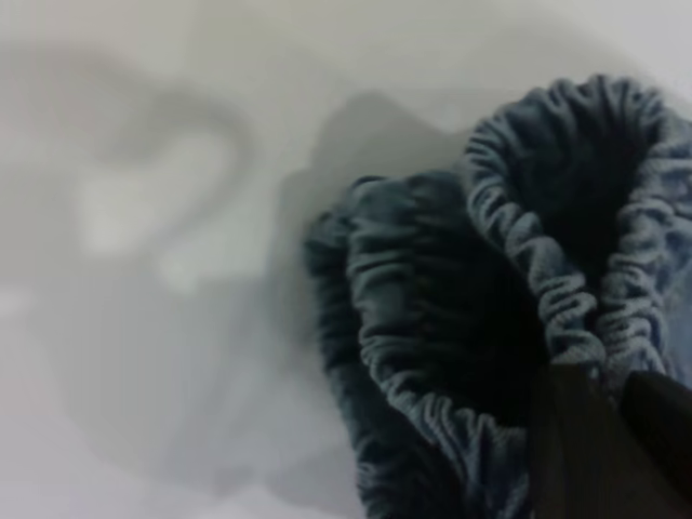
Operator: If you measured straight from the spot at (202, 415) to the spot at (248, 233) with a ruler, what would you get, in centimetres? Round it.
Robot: Roughly 5 centimetres.
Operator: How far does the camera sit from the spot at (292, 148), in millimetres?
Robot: About 196 millimetres from the camera.
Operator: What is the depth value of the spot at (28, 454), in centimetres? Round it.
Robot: I'd estimate 18 centimetres.
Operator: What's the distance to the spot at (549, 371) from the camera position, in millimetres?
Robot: Depth: 116 millimetres.
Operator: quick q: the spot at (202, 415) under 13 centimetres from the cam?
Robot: No.
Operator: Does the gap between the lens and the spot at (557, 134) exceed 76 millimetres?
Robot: Yes.
